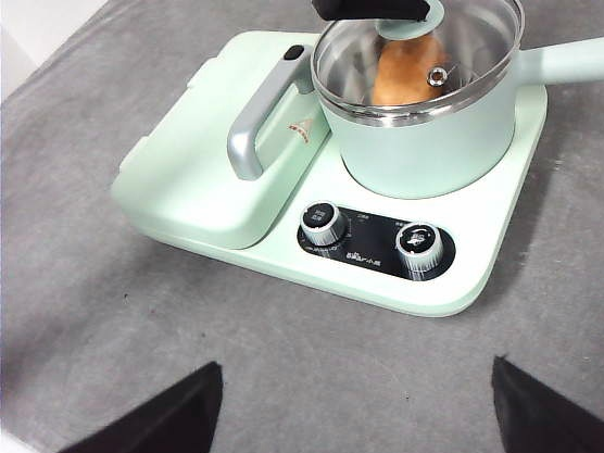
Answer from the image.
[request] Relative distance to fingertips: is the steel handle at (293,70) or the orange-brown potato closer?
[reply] The orange-brown potato.
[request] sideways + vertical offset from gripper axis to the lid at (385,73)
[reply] Right: 2.1 cm, up: 6.9 cm.
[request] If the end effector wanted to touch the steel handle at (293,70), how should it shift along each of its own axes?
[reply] Left: 5.4 cm, up: 7.1 cm, forward: 34.8 cm.
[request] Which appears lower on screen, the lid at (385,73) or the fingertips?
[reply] The fingertips.
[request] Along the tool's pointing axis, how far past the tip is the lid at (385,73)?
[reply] About 28.8 cm.
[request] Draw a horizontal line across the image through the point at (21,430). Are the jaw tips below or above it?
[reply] Above.
